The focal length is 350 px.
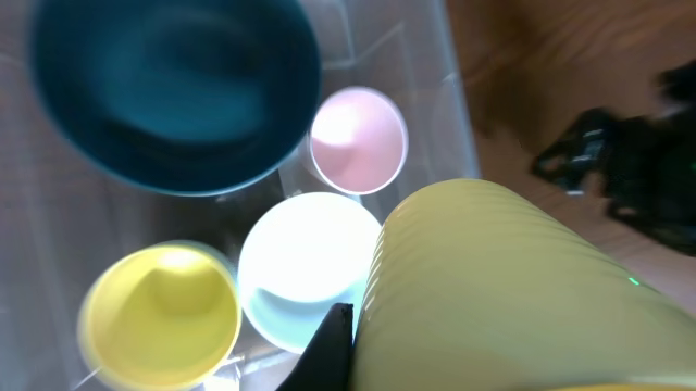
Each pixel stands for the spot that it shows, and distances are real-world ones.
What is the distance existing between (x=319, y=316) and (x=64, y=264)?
205 millimetres

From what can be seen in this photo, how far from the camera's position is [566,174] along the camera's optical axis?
0.896 ft

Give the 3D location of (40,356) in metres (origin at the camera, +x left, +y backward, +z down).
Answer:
(0.238, -0.269, 0.124)

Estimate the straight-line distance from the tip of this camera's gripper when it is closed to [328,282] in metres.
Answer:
0.23

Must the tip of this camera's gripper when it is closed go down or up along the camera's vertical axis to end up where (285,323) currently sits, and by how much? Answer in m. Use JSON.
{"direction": "down", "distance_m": 0.067}

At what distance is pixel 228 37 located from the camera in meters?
0.28

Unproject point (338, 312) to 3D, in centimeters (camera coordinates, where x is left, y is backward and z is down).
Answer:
(0.3, -8.6, 2.8)

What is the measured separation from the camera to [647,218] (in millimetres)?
254

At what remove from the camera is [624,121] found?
0.26 m

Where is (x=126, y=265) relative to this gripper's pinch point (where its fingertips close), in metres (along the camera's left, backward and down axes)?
(0.116, -0.087, 0.003)

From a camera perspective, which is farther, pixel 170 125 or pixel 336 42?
pixel 336 42

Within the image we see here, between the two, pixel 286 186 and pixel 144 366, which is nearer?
pixel 144 366

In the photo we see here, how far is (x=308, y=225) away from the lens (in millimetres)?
313

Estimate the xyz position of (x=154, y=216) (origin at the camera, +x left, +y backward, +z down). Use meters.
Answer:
(0.164, -0.294, 0.017)

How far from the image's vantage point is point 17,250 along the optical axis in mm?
266

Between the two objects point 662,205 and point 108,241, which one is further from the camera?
point 108,241

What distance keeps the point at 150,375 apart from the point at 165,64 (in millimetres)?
213

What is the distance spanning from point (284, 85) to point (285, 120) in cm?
2.8

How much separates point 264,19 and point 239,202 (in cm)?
15.2

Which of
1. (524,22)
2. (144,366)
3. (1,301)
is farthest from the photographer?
(524,22)

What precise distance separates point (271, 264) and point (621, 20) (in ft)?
1.80

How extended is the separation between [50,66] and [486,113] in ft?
1.25

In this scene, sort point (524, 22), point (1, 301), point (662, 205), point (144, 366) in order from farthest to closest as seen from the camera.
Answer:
point (524, 22)
point (1, 301)
point (662, 205)
point (144, 366)

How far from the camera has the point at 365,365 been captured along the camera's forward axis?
62mm

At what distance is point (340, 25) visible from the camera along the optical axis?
34.8cm

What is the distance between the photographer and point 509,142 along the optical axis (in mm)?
408

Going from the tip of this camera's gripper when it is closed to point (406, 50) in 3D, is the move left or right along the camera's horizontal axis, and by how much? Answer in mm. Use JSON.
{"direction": "right", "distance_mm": 44}
